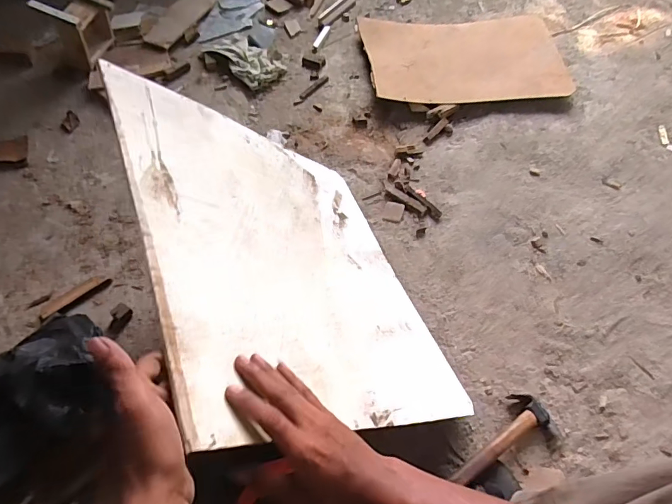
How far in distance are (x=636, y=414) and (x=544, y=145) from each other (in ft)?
2.08

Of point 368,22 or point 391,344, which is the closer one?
point 391,344

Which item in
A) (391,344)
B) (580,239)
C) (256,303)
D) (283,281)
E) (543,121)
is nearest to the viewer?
(256,303)

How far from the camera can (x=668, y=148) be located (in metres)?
1.08

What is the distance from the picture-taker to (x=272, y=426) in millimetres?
386

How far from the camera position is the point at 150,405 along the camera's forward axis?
31.5 cm

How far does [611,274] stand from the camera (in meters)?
0.92

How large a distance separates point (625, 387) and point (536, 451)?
207mm

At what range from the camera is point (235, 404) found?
0.39m

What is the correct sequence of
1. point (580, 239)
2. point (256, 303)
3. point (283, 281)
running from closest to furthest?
point (256, 303), point (283, 281), point (580, 239)

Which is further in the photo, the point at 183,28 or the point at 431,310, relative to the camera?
the point at 183,28

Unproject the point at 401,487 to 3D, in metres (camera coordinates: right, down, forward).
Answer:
(0.057, 0.208, 0.394)

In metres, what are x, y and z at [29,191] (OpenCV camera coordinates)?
(-0.705, -0.138, 1.029)

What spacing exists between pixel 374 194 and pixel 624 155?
0.61 m

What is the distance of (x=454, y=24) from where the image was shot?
136.0 cm

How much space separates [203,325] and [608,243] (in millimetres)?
882

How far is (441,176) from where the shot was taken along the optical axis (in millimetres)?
1068

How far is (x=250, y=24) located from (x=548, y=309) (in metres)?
1.15

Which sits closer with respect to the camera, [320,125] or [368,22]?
[320,125]

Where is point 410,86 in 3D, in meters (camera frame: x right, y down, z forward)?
(0.195, -0.435, 1.176)

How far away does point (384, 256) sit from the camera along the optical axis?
92.9cm

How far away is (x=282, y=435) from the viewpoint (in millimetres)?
384

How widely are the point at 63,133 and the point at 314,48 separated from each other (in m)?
0.72
